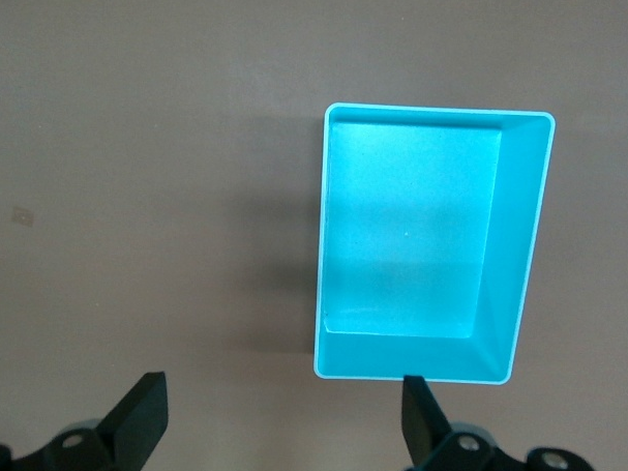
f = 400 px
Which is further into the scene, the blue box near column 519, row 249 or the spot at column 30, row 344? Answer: the spot at column 30, row 344
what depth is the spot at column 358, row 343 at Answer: 547 mm
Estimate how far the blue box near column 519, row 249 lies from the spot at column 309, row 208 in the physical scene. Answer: 260 mm
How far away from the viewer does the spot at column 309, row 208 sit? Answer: 537 mm
